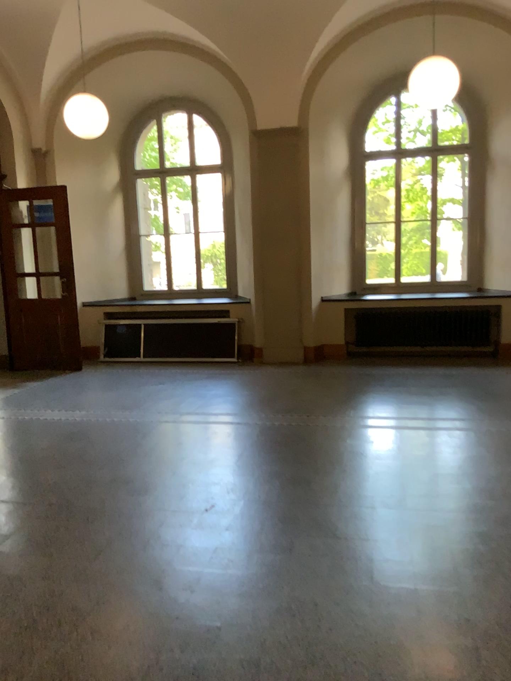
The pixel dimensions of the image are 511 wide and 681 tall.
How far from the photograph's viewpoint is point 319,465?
4070mm

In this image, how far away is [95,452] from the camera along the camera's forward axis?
4508 mm

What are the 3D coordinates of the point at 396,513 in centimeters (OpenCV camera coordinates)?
(83, 105, 328)

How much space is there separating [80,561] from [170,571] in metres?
0.50

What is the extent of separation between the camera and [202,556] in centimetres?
288

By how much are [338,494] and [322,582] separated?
0.99 m

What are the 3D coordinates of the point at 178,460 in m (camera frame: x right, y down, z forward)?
(-0.58, 0.97, 4.28)

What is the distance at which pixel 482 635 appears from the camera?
2.21 meters

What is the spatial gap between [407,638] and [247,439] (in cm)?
263

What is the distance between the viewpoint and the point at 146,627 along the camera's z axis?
91.5 inches

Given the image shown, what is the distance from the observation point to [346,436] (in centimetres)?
468

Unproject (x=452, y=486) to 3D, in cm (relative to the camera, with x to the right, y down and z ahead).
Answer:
(127, 99, 362)

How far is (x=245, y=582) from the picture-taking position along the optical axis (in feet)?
8.62

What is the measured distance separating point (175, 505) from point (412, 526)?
1.42 m

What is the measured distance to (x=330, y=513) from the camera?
330 cm

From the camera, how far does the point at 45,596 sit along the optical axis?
8.46ft
